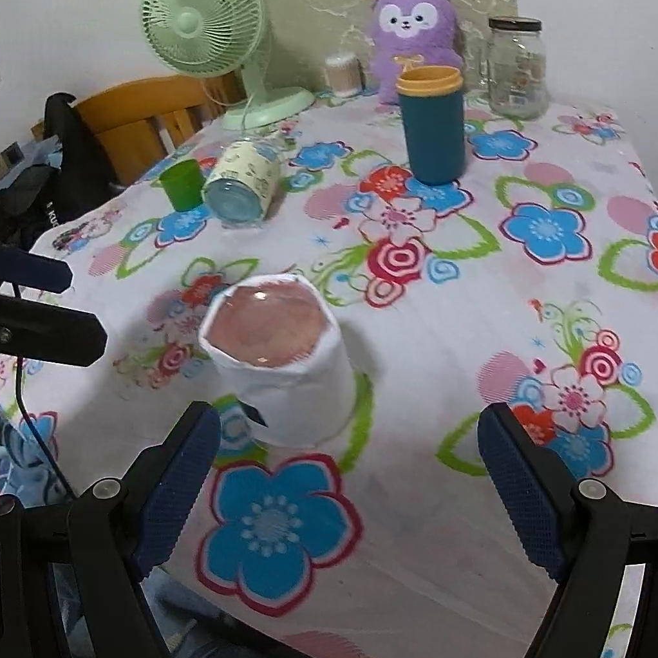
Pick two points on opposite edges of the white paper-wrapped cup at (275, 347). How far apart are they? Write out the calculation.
Real span ≈ 9.6 cm
Edges: (240, 282), (326, 440)
Span in the image = sqrt((326 - 240)^2 + (440 - 282)^2) = 180 px
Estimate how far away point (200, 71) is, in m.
0.53
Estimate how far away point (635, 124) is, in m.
0.49
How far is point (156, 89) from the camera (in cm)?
75.9
